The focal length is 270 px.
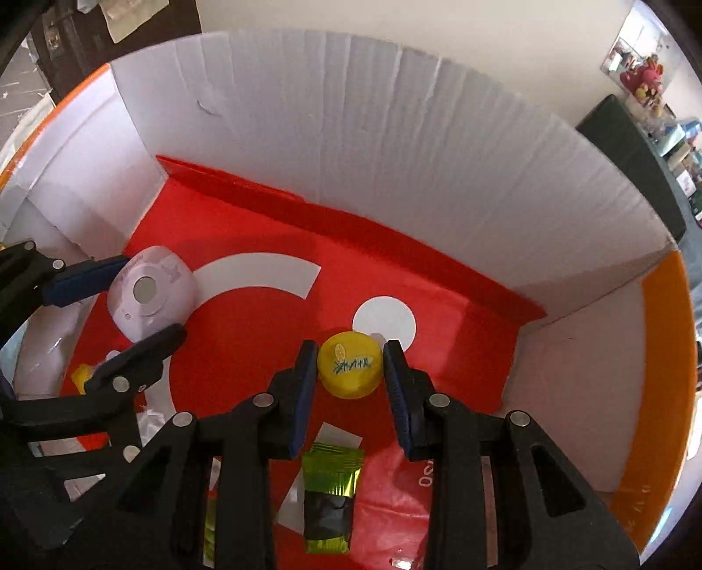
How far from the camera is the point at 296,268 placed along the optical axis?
147mm

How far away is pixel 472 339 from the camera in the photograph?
0.138 m

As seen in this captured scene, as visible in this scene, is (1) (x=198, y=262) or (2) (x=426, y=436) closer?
(2) (x=426, y=436)

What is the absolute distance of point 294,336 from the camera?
135 mm

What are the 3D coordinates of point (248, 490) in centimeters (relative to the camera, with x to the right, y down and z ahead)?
(-2.1, 4.4, 4.2)

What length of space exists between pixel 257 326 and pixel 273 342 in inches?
0.47

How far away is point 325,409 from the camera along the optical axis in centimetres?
12.6

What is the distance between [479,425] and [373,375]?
5.1 centimetres

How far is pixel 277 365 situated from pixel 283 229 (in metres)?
0.076

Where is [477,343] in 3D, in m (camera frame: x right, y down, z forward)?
(0.073, 0.034, 0.138)

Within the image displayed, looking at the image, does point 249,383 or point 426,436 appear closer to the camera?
point 426,436

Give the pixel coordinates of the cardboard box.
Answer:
(395, 131)

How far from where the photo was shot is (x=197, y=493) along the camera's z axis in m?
0.043

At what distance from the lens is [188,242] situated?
145 millimetres

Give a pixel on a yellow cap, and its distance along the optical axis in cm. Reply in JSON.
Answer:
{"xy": [349, 369], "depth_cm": 10.7}

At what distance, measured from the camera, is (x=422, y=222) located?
0.113 meters

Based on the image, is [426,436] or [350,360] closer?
[426,436]

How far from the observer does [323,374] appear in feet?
0.355
